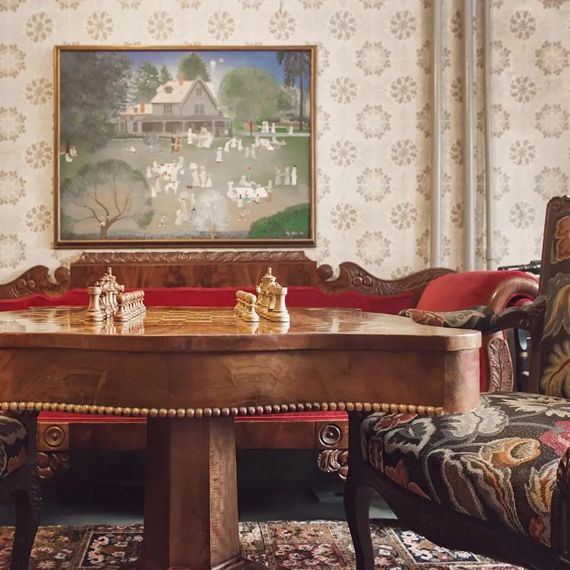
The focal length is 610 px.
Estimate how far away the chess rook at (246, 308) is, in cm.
136.9
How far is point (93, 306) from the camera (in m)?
1.231
